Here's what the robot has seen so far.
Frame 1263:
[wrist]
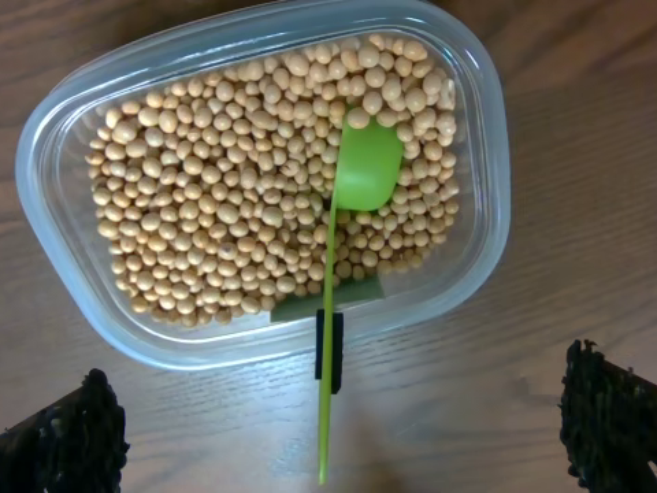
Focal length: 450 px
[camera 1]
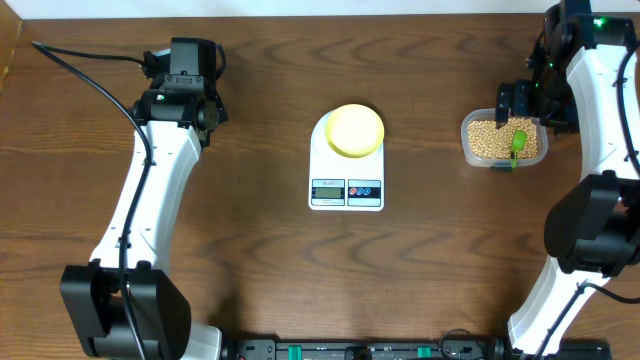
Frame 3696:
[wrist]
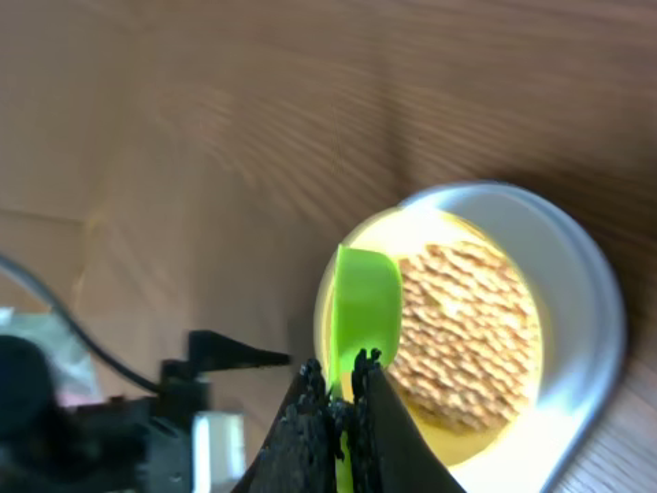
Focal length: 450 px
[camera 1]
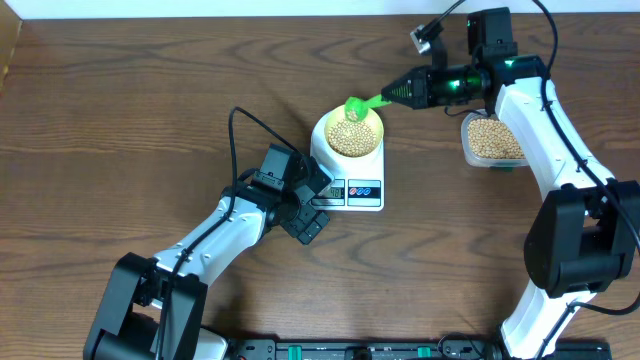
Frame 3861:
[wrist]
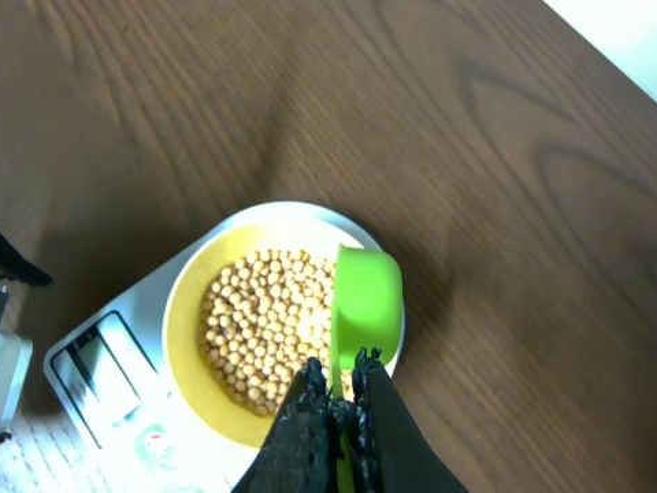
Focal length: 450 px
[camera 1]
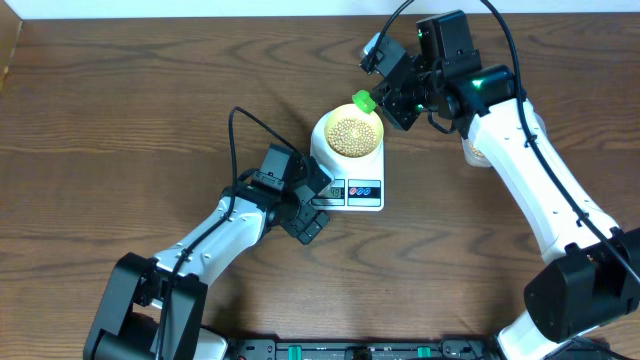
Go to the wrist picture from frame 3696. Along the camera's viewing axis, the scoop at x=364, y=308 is 0.101 m out.
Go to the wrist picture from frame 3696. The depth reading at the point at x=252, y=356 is 0.338 m.
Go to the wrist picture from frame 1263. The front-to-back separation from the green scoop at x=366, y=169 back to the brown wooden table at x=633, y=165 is 0.065 m.
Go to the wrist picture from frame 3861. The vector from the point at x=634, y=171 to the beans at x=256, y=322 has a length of 0.309 m.
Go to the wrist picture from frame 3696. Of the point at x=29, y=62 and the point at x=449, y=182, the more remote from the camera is the point at x=29, y=62.
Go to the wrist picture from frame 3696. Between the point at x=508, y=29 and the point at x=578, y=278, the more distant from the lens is the point at x=508, y=29.
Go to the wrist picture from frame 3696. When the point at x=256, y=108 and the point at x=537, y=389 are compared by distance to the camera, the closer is the point at x=537, y=389.
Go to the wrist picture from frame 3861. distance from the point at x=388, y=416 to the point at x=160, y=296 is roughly 0.246 m
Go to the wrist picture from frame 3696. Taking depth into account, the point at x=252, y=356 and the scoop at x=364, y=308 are 0.256 m apart.
